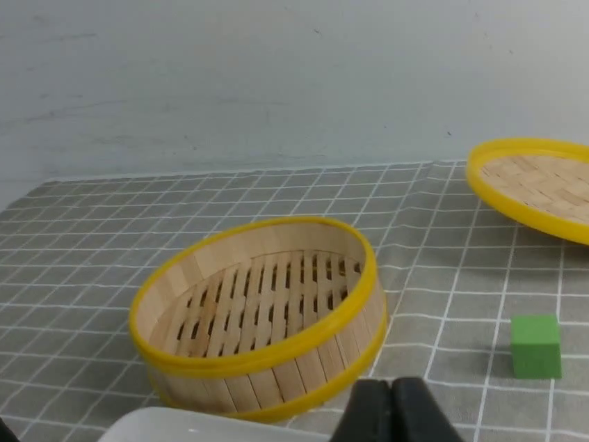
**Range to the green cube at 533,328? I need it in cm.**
49.3cm

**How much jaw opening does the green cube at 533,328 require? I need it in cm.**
3.5cm

